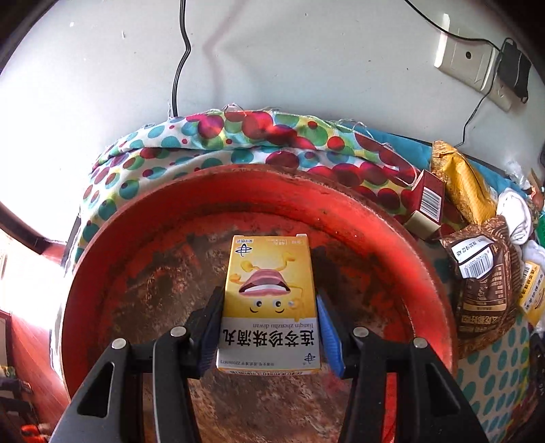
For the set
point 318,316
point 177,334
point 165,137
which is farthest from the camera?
point 165,137

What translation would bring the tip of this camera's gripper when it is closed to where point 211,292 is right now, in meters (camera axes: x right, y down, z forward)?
(-0.045, 0.010, 0.025)

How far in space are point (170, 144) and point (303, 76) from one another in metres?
0.171

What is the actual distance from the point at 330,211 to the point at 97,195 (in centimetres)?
25.3

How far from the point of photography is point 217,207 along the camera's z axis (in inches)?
7.27

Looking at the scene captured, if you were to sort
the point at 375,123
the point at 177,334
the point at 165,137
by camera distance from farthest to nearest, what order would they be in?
the point at 375,123
the point at 165,137
the point at 177,334

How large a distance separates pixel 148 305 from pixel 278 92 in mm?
265

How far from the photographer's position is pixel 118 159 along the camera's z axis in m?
0.206

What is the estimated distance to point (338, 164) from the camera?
0.202 metres

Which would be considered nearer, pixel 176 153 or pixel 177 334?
pixel 177 334

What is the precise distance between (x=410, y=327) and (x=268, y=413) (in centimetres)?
12.5

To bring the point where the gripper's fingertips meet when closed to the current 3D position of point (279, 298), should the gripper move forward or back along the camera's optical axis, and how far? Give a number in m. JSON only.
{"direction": "back", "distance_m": 0.021}

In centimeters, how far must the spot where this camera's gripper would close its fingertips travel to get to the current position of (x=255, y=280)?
1.8

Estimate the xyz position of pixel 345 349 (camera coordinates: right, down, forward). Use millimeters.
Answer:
(29, 44, 68)

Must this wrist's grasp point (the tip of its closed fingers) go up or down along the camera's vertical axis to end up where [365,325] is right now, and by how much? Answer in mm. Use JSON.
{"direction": "down", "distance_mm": 32}

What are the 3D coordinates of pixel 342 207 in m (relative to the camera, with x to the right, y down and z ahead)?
(0.055, -0.021, 0.152)

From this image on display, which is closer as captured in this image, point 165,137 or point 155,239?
point 155,239

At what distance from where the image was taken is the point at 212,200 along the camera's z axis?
0.180 metres

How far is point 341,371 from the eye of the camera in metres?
0.064

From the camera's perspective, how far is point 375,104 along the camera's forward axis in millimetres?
200

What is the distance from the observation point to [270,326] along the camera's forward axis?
101 millimetres

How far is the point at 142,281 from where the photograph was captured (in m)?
0.163

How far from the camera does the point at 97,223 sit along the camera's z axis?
0.548 feet

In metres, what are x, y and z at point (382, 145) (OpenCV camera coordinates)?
(0.112, -0.090, 0.173)

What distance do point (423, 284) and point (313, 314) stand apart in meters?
0.084

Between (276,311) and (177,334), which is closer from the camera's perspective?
(177,334)

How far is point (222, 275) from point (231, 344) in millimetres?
72
